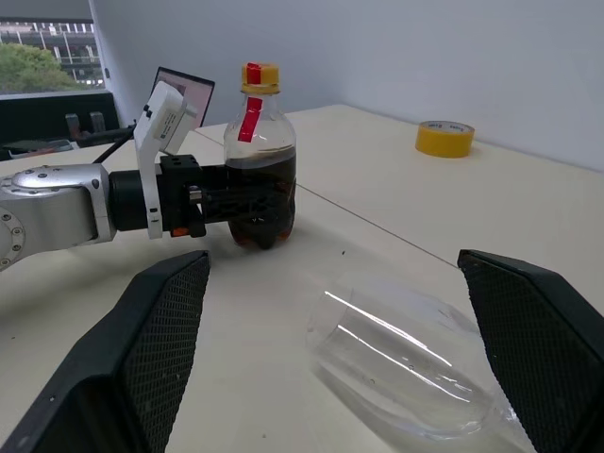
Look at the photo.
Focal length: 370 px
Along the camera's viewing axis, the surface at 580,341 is 61 mm out.
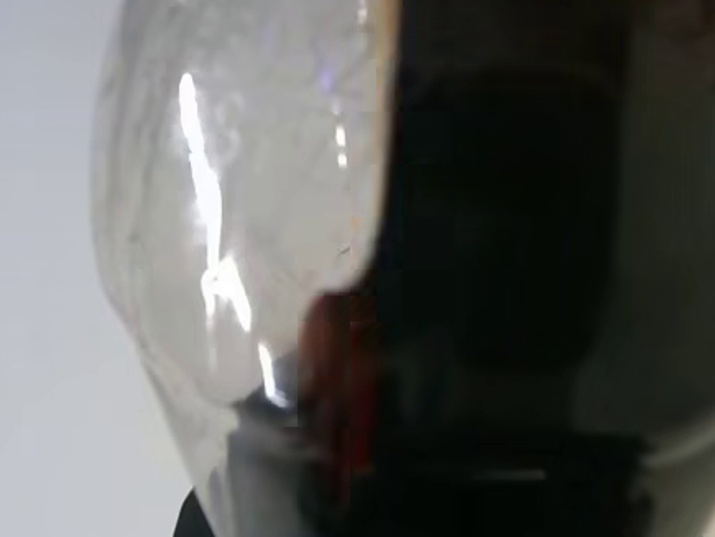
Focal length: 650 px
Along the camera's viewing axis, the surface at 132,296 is 181 mm out.
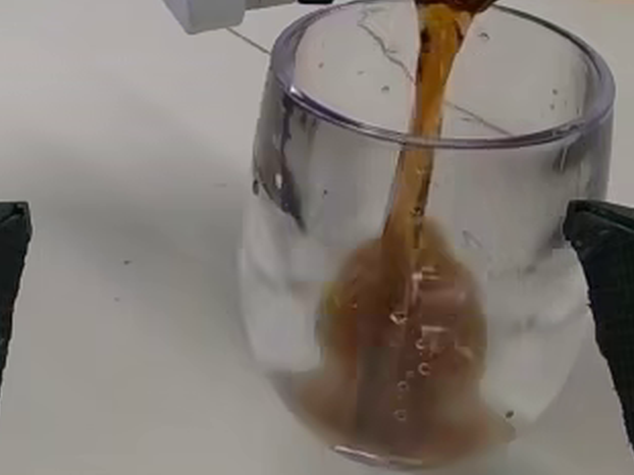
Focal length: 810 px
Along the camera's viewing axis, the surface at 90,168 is 413 mm out.
